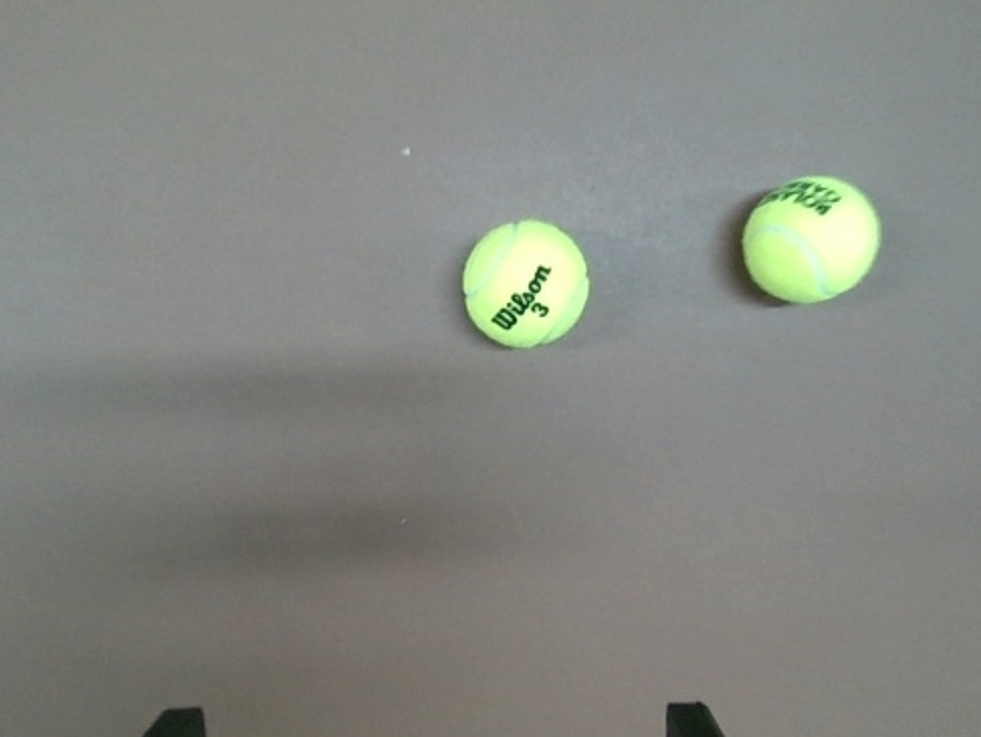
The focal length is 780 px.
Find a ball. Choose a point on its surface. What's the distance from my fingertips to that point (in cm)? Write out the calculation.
Where the fingertips would meet: at (437, 719), depth ≈ 16.4 cm
Ball: at (810, 241), depth ≈ 39.6 cm
Forward = object depth − fingertip depth = 39.6 − 16.4 = 23.2 cm
Right of the fingertips ≈ 17.4 cm
Down from the fingertips ≈ -15.9 cm
Total distance = √(forward² + right² + down²) = √(23.2² + 17.4² + (-15.9)²) = 33.1 cm
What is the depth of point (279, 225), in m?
0.453
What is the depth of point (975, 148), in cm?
44.6
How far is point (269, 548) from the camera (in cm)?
48.6
